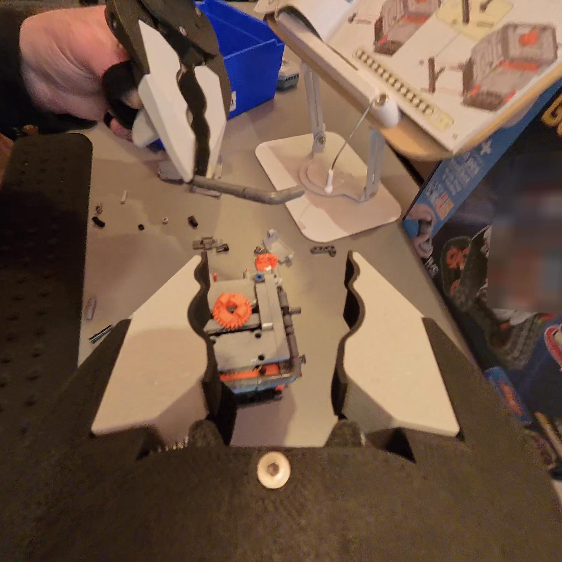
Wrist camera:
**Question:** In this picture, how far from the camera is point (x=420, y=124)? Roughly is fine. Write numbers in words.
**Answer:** twenty-three centimetres

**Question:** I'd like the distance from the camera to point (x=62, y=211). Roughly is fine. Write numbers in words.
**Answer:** thirty-four centimetres

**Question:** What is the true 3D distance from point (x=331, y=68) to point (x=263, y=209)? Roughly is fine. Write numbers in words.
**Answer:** eighteen centimetres

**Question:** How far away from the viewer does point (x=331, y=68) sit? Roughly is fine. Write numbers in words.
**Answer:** twenty-seven centimetres

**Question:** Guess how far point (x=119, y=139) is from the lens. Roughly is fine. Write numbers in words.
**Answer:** forty-four centimetres

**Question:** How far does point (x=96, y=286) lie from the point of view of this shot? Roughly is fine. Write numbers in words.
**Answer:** thirty-one centimetres

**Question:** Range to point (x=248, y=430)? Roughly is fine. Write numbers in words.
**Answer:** twenty-six centimetres

